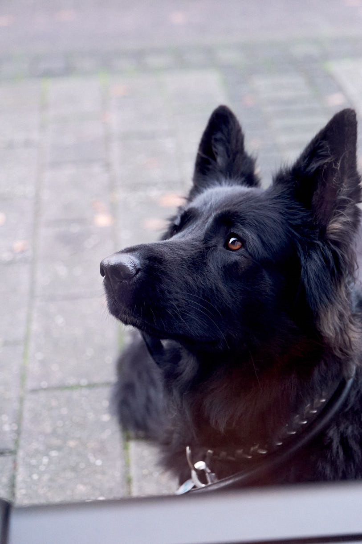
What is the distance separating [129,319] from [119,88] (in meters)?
4.33

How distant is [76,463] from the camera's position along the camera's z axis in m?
2.53

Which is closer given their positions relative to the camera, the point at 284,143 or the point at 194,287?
the point at 194,287

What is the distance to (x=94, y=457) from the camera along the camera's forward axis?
2566 mm

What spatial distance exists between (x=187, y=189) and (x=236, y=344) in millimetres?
2433

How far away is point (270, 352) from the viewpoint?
77.4 inches

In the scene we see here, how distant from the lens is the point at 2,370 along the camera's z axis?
9.78 ft

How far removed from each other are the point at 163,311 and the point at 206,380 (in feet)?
1.21

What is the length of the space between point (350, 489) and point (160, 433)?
5.10 feet

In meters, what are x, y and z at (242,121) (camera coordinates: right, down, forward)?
(0.52, -1.29, 4.95)

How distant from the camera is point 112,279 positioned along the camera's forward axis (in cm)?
185

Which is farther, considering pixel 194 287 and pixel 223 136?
pixel 223 136

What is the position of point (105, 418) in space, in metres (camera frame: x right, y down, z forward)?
(-0.36, 0.69, 2.74)

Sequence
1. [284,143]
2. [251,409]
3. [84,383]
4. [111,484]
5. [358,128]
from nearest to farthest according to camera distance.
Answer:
[358,128], [251,409], [111,484], [84,383], [284,143]

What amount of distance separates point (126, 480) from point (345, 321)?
3.97 ft

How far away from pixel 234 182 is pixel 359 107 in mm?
3236

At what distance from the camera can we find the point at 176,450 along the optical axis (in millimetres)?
2314

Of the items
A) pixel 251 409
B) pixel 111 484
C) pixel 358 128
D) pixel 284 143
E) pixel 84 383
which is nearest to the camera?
pixel 358 128

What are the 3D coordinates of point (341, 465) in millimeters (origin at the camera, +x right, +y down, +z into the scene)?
(534, 645, 1926)

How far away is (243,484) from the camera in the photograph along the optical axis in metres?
1.92

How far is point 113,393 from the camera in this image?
2676mm

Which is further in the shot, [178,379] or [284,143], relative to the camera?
[284,143]

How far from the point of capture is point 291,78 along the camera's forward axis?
18.8 feet
